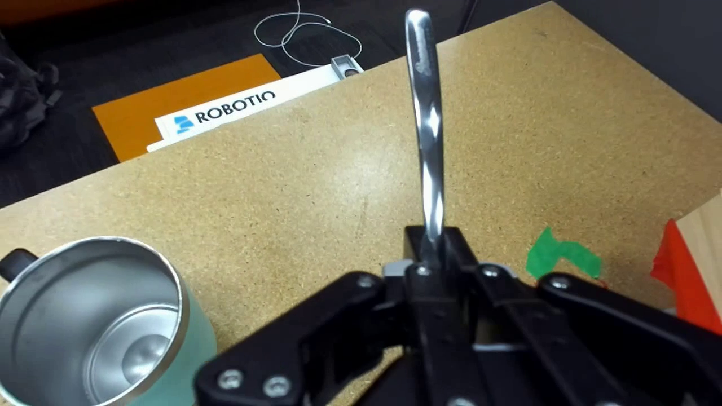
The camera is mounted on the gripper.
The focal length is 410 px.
Relative to the camera, pixel x=428, y=60 sits at a depth of 17.0 centimetres.
Looking through the camera, pixel x=627, y=221 is about 42.0 centimetres away.
The z-distance from the camera to pixel x=651, y=46 is 55.2 centimetres.
From the viewpoint of this photo, pixel x=212, y=39 is 149.9 centimetres away.
Measured from the camera, the closer of pixel x=473, y=382 and pixel x=43, y=160 is pixel x=473, y=382.
